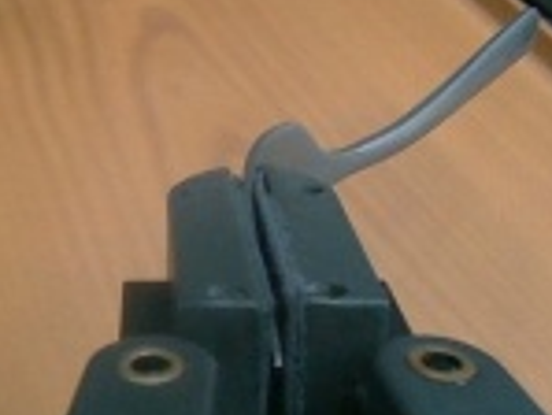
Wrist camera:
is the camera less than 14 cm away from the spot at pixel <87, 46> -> No
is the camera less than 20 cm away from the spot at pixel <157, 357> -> Yes
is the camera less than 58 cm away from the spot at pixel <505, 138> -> Yes
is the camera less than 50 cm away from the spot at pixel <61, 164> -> Yes
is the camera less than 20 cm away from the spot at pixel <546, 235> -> No
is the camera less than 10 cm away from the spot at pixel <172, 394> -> Yes
